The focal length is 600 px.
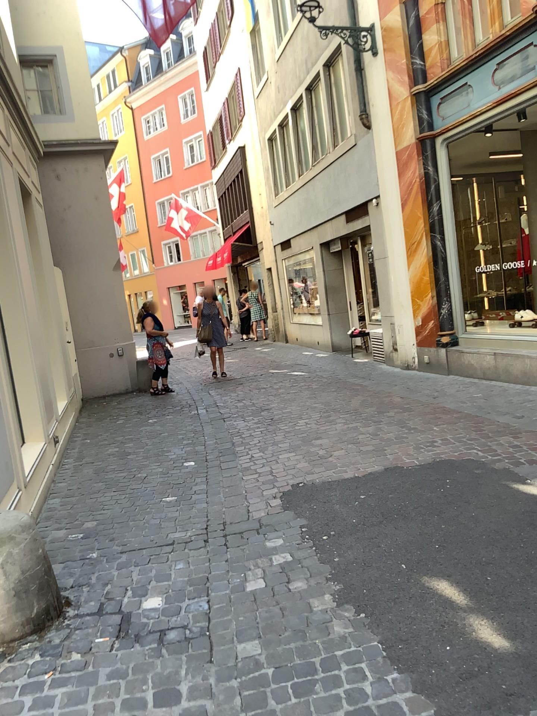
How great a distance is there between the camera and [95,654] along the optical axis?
2361 mm

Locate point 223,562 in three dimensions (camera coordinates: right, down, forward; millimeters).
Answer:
(-233, 1049, 3055)

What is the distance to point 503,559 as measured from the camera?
2668 millimetres

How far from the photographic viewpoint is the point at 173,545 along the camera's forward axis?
3.34m

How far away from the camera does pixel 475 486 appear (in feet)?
11.7

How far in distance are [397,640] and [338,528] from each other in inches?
41.9

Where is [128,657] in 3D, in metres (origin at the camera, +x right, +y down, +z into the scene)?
(-0.55, 1.17, 2.33)

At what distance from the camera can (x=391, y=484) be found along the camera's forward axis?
380 cm

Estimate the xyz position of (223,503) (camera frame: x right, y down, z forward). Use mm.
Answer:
(-300, 966, 3934)

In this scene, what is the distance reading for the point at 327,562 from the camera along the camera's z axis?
2889 millimetres

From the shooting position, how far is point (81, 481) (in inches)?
186

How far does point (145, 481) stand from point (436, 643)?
9.49ft

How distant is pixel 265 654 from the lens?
7.38ft

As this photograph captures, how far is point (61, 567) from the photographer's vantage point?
10.4 ft

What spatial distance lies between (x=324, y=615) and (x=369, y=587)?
0.26 meters
